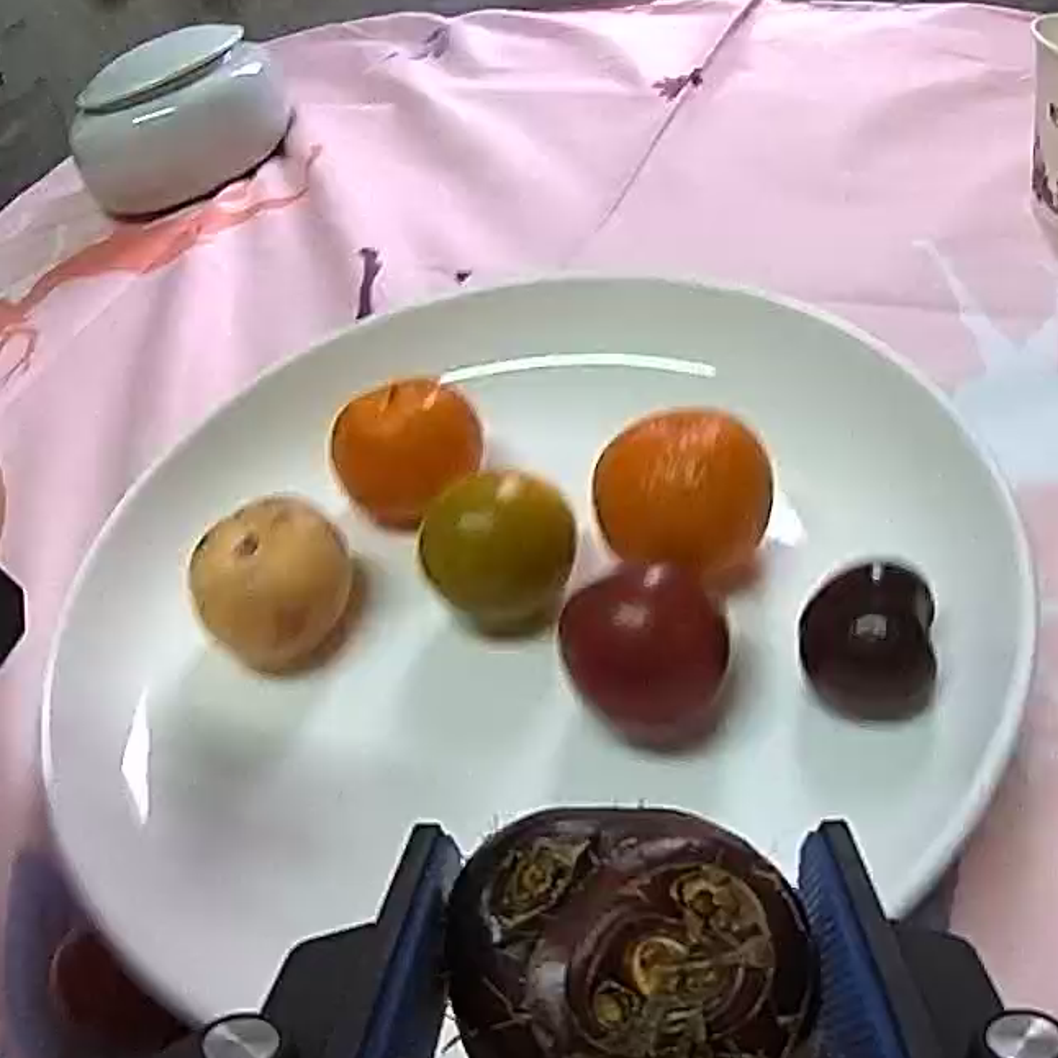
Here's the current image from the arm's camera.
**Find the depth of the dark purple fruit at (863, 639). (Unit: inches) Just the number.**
8.6

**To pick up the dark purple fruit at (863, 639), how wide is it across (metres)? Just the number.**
0.030

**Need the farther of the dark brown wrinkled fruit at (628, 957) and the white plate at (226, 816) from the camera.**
white plate

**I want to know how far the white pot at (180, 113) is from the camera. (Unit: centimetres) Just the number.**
47.7

